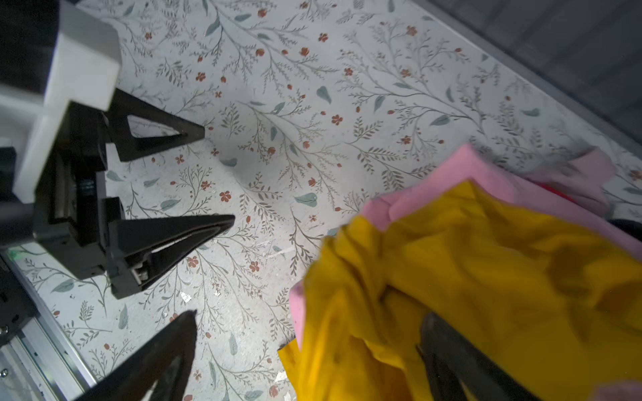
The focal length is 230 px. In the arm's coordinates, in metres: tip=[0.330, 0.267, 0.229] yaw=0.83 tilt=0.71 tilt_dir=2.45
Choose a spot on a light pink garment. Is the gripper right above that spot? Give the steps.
Light pink garment: at (464, 166)
Going straight down, the gripper lands at: (312, 275)
Offset right in the picture ≈ 0.169 m
Offset up in the picture ≈ 0.114 m
Picture right, in the arm's axes = (cos(yaw), sin(yaw)) = (cos(0.83), sin(0.83)) = (0.675, 0.738)
Picture up, in the arm's axes = (-sin(yaw), cos(yaw)) = (-0.738, 0.675)
Move = offset right × picture right + offset up × picture up = 0.169 × (0.675, 0.738) + 0.114 × (-0.738, 0.675) = (0.030, 0.202) m
Goal = tip + move = (0.330, 0.267) + (0.030, 0.202) = (0.360, 0.469) m
Length of the move = √(0.030² + 0.202²) = 0.204 m
Lined up (within 0.02 m)? 0.204 ≥ 0.02, so no
